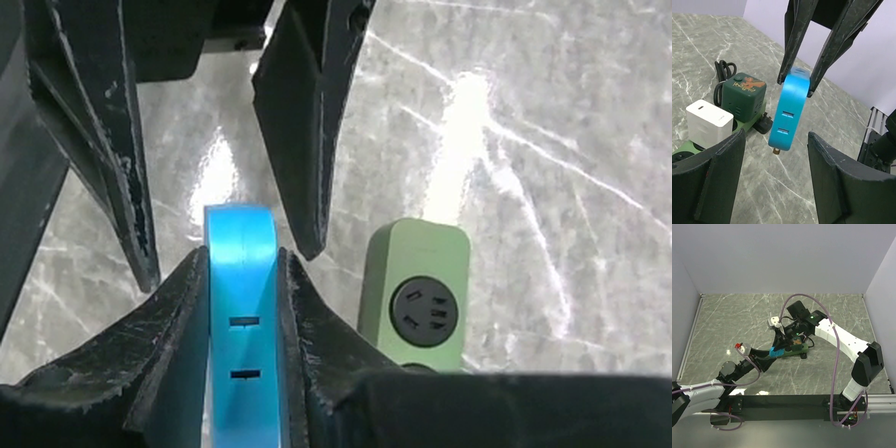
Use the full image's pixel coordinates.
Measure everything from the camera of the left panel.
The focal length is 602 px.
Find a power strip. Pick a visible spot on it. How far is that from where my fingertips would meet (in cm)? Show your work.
Where the fingertips would meet: at (243, 266), depth ~ 14.9 cm
Power strip: at (416, 288), depth ~ 31.1 cm
Forward = object depth - fingertip depth = 31.1 - 14.9 = 16.2 cm
Right of the fingertips ~ 8.4 cm
Down from the fingertips ~ 3.2 cm
Straight-line distance = sqrt(forward**2 + right**2 + down**2) = sqrt(16.2**2 + 8.4**2 + 3.2**2) = 18.5 cm
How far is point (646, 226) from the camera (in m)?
0.342
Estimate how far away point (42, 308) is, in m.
0.364
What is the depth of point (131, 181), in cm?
17.2
